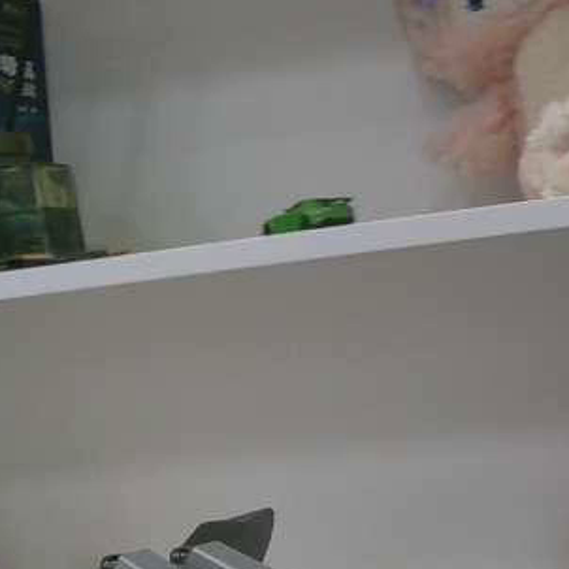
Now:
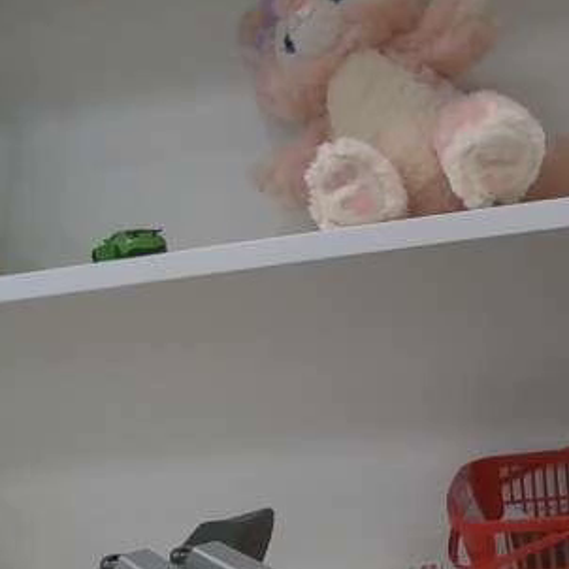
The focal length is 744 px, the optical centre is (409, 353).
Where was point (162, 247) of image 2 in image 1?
[350, 218]
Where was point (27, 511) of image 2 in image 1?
[141, 510]
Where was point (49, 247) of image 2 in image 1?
[176, 226]
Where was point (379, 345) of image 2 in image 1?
[539, 331]
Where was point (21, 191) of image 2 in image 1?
[147, 164]
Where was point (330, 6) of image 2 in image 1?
out of view
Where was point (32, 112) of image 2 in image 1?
[162, 79]
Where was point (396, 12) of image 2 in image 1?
out of view
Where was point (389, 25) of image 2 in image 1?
out of view
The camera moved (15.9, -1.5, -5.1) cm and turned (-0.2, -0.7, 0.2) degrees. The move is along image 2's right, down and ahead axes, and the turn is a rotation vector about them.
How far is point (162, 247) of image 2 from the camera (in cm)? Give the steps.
Same point in image 1: (350, 218)
Lens distortion: small
Corrected for the turn = (350, 218) rotated by (0.2, 0.7, -0.2) degrees = (359, 216)
Shift in x = 359 - 162 = 197 px
Pixels from centre = 359 - 409 = -50 px
Depth = (focal length * move right - pixels from centre * move ahead) / shift = (744 * 15.9 - (-50) * (-5.1)) / 197 = (11829.6 - 255) / 197 = 11574.6 / 197 = 58.8 cm
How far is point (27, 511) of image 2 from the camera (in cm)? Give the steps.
Same point in image 1: (141, 510)
Lens distortion: small
Corrected for the turn = (141, 510) rotated by (0.2, 0.7, -0.2) degrees = (152, 508)
Shift in x = 152 - 27 = 125 px
Pixels from centre = 152 - 409 = -257 px
Depth = (focal length * move right - pixels from centre * move ahead) / shift = (744 * 15.9 - (-257) * (-5.1)) / 125 = (11829.6 - 1310.7) / 125 = 10518.9 / 125 = 84.2 cm
